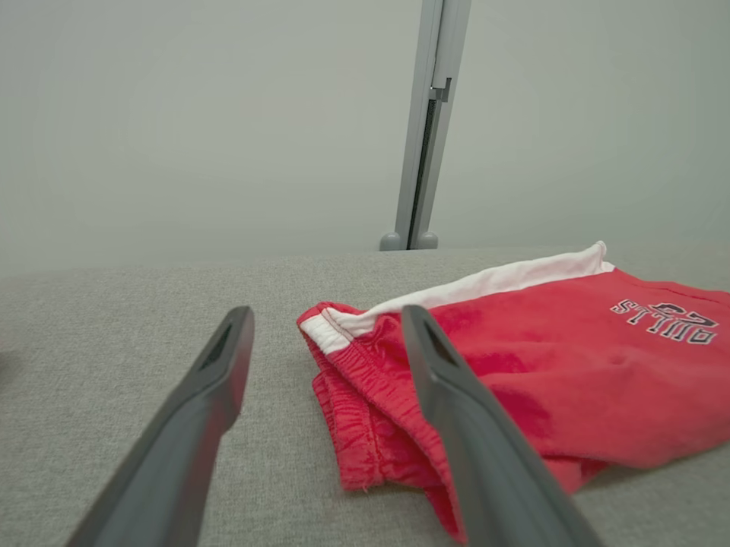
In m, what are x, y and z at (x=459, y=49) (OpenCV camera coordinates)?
(0.143, -0.339, 0.583)

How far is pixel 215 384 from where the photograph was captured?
73 millimetres

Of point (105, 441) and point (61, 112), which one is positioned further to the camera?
point (61, 112)

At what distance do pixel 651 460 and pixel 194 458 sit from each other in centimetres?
17.6

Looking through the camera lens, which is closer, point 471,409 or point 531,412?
point 471,409

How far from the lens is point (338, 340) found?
181mm

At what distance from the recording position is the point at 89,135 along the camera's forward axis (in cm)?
53.6

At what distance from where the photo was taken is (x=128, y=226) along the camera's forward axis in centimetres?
61.7

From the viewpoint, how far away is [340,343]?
18.0 centimetres

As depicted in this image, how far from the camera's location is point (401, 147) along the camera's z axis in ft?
2.126

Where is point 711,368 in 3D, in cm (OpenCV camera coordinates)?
(17.2, 4.7, 18.8)

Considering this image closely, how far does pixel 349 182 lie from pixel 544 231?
1.369 ft

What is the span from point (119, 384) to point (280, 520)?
12.7 cm

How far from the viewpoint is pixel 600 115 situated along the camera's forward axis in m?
0.673

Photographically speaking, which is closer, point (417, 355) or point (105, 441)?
point (417, 355)

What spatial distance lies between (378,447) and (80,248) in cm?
69.9

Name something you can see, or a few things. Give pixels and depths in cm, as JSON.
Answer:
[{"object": "garment", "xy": [557, 380], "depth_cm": 15.6}]

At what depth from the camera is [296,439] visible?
0.180m
